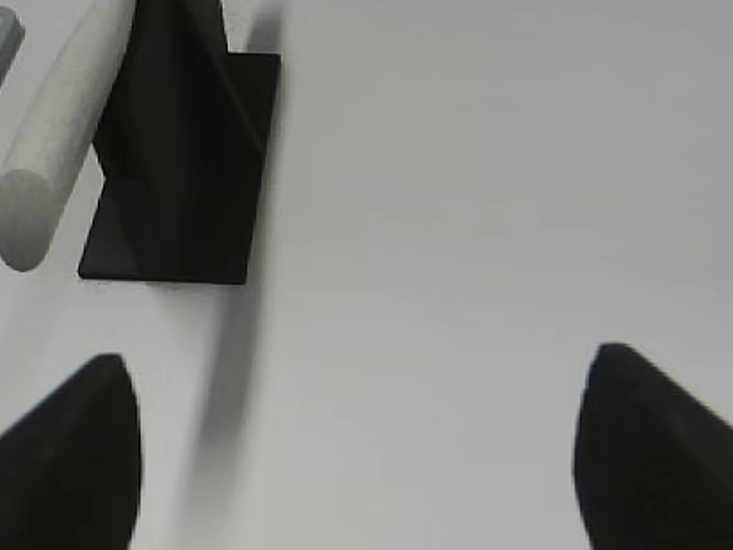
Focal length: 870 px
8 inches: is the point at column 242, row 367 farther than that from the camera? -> Yes.
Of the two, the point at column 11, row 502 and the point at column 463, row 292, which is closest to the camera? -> The point at column 11, row 502.
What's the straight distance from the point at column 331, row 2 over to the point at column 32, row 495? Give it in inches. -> About 18.6 inches.
